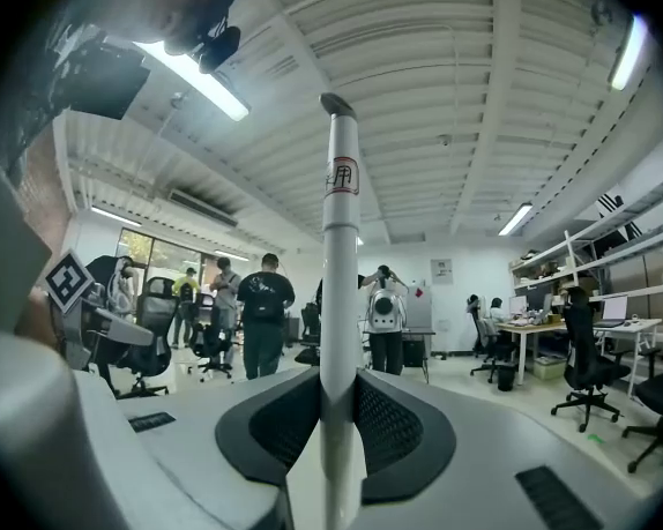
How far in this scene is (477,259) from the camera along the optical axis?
3.62m

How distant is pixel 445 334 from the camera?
3511 mm

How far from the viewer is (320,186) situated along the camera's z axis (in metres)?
2.98

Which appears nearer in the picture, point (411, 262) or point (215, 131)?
point (215, 131)

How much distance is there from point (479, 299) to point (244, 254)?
7240 millimetres

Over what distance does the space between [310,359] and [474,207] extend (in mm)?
4349

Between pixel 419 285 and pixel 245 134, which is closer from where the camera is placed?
pixel 245 134

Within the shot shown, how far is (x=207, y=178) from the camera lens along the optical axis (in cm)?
257.4

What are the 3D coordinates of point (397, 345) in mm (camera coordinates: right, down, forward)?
(874, 1070, 2066)

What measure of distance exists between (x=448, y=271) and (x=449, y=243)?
80.0 cm

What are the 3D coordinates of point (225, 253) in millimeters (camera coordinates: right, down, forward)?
(-3927, -446, 5929)

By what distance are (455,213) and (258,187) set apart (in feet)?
13.56

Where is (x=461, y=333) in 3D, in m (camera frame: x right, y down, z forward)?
(3.106, 1.624, 3.367)

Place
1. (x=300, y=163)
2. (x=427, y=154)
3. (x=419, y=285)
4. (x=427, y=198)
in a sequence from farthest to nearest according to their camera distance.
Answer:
(x=419, y=285)
(x=427, y=198)
(x=300, y=163)
(x=427, y=154)

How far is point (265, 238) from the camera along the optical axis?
17.798 ft

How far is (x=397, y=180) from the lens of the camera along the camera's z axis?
2689 millimetres

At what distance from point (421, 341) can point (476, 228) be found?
3372 mm

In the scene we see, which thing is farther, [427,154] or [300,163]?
[300,163]

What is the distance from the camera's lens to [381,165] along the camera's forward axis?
2.39 meters

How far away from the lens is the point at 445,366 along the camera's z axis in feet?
8.98

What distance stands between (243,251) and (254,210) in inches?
125.30

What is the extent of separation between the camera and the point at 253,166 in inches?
96.50

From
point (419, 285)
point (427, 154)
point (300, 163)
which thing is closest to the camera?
point (427, 154)
